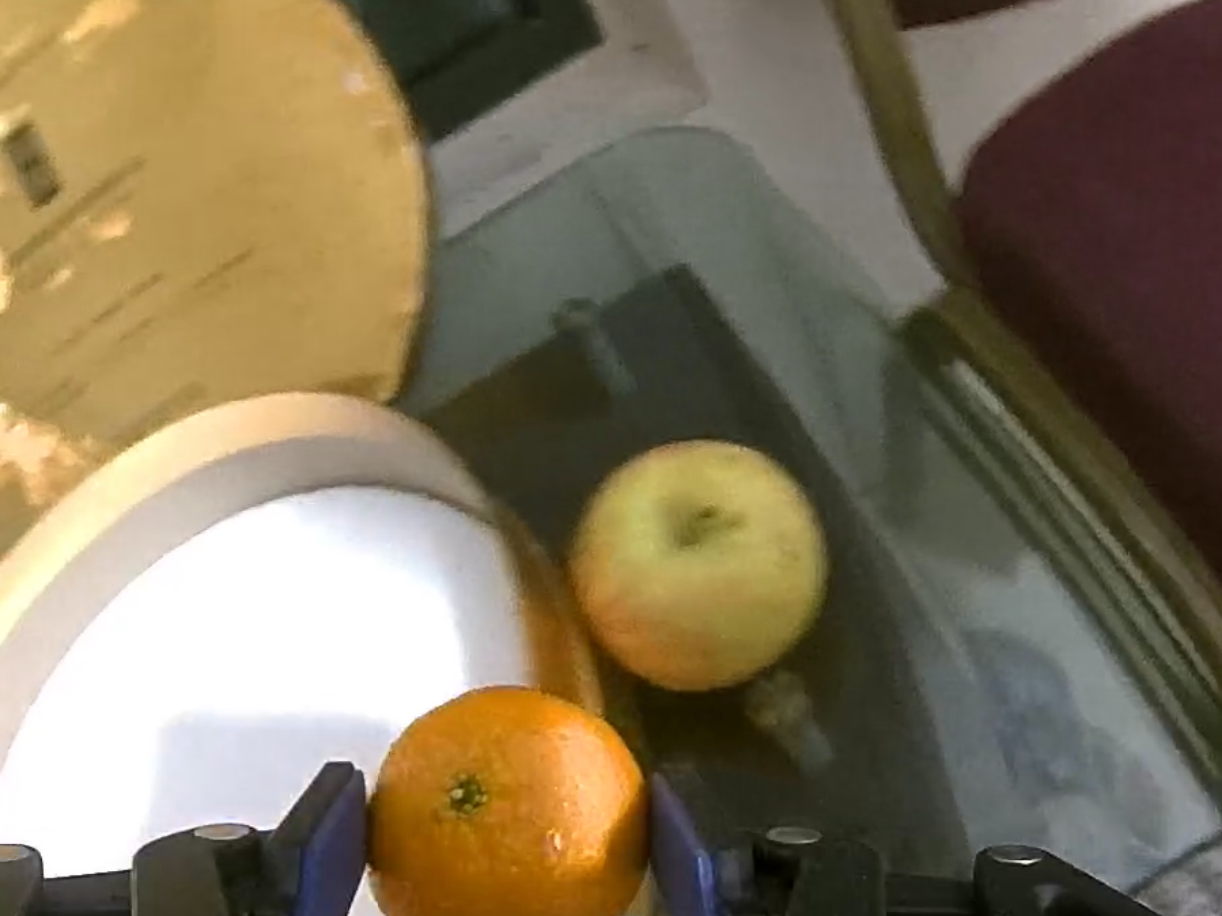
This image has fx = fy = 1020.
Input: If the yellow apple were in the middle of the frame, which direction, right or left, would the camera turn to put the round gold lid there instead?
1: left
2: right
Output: 1
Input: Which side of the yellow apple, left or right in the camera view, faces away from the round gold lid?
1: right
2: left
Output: 1
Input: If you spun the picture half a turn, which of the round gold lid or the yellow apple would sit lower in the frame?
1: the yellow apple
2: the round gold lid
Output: 2
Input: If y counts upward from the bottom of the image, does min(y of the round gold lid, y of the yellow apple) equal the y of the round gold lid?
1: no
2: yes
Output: 1
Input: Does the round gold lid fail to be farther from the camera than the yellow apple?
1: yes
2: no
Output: 2
